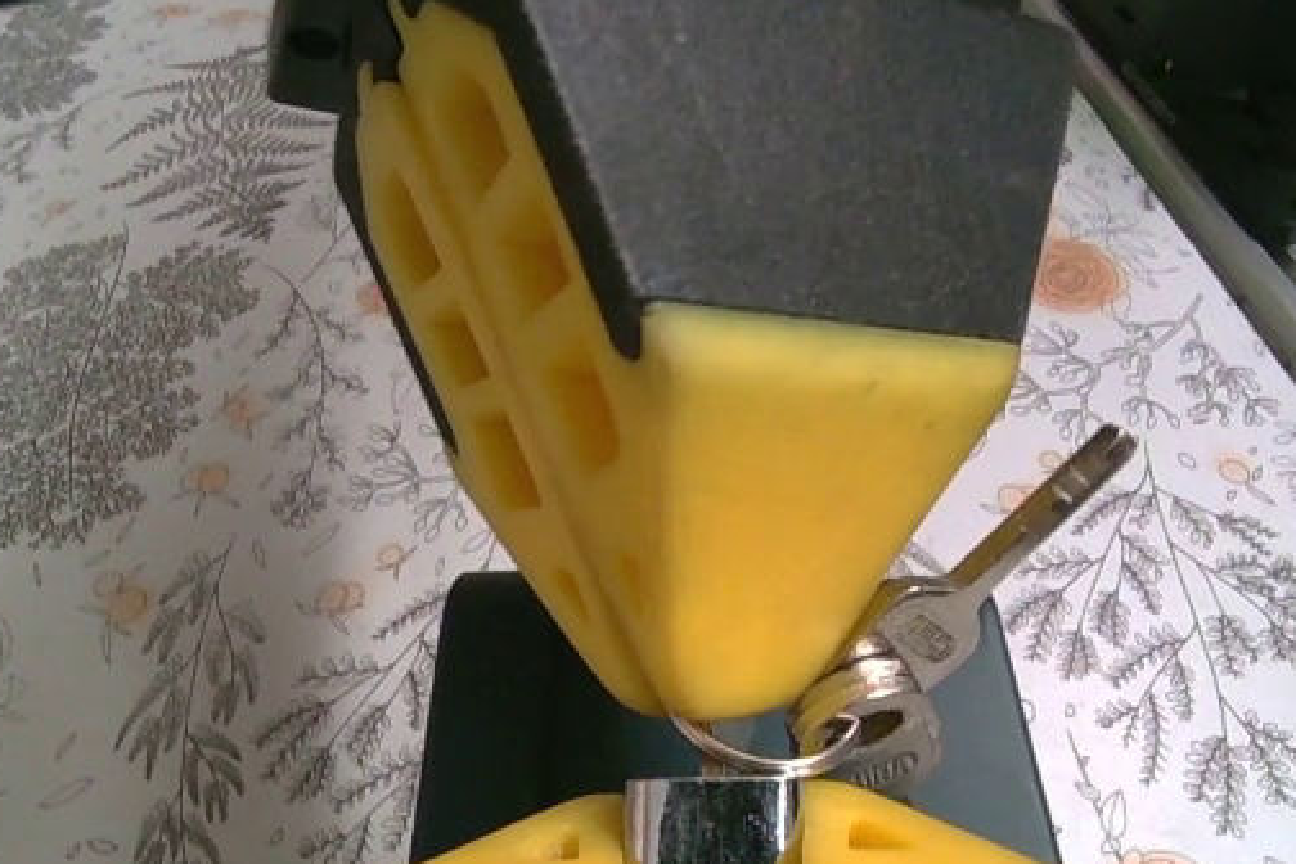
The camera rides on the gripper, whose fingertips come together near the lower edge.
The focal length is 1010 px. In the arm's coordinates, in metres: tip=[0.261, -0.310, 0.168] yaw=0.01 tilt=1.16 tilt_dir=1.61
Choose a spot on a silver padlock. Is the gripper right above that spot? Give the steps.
Silver padlock: pixel (711, 862)
Spot straight below the gripper: (709, 838)
Error right in the picture: about 0.001 m
Error up in the picture: about -0.007 m
Picture right, in the arm's axes = (cos(yaw), sin(yaw)) = (cos(0.01), sin(0.01)) = (1.000, 0.010)
Picture up, in the arm's axes = (-sin(yaw), cos(yaw)) = (-0.010, 1.000)
Move = error right * picture right + error up * picture up = 0.001 * (1.000, 0.010) + (-0.007) * (-0.010, 1.000) = (0.001, -0.007) m
Goal = tip + move = (0.261, -0.310) + (0.001, -0.007) = (0.262, -0.317) m
Length of the move = sqrt(0.001^2 + (-0.007)^2) = 0.007 m
Lined up (within 0.02 m)? 0.007 < 0.02, so yes
